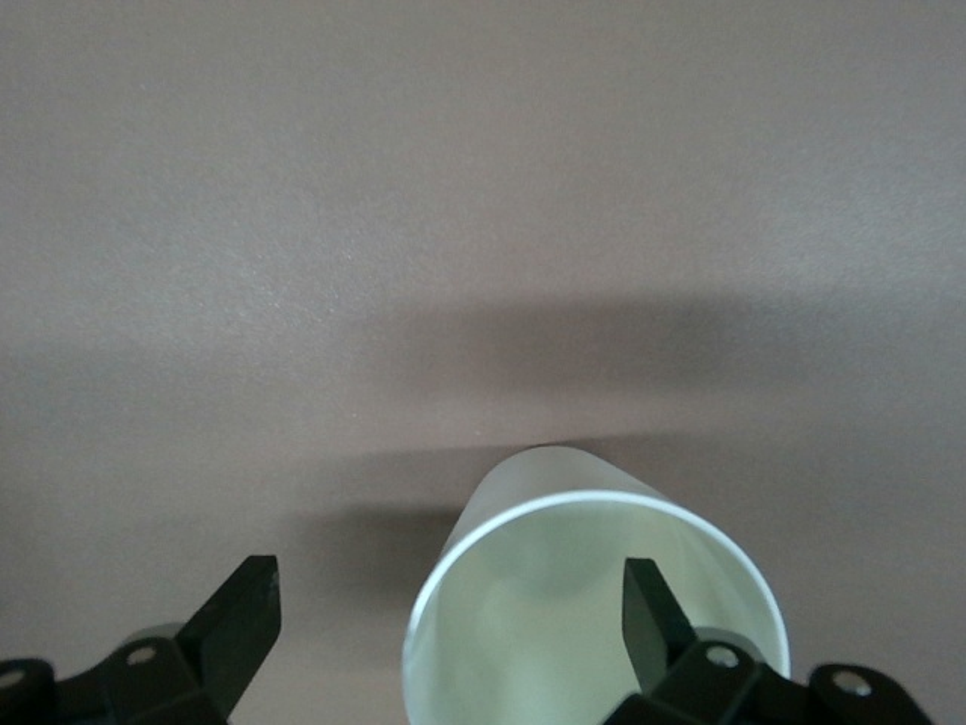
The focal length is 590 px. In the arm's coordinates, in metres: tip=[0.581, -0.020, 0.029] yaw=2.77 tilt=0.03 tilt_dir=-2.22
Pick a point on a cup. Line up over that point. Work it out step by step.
Cup: pixel (515, 641)
Going straight down, the gripper lands at: (451, 590)
Gap right in the image: about 0.019 m
Gap up in the image: about -0.024 m
Image right, in the arm's axes = (cos(yaw), sin(yaw)) = (cos(2.77), sin(2.77)) = (-0.932, 0.363)
Image up, in the arm's axes = (-sin(yaw), cos(yaw)) = (-0.363, -0.932)
Move = gap right * image right + gap up * image up = 0.019 * (-0.932, 0.363) + (-0.024) * (-0.363, -0.932) = (-0.009, 0.029) m
Goal = tip + move = (0.581, -0.020) + (-0.009, 0.029) = (0.572, 0.009) m
Distance to move = sqrt((-0.009)^2 + 0.029^2) = 0.030 m
Already lined up (within 0.02 m)? 0.030 >= 0.02, so no
